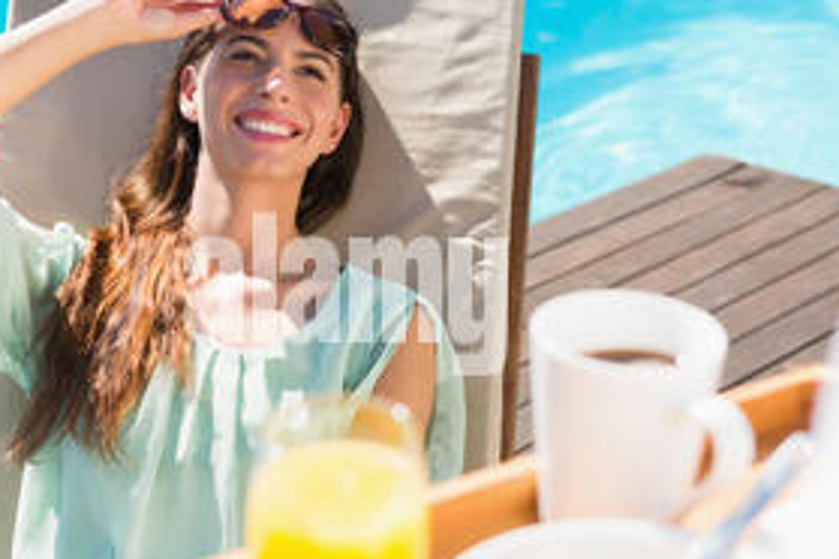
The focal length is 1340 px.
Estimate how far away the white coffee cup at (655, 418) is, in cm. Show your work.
Endpoints: (639, 289), (639, 519)
Real size ≈ 16.0 cm
Size in pixels = 519 - 289 = 230 px
Distance = focal length * real size / size in pixels = 1340 * 16.0 / 230 = 93.2 cm
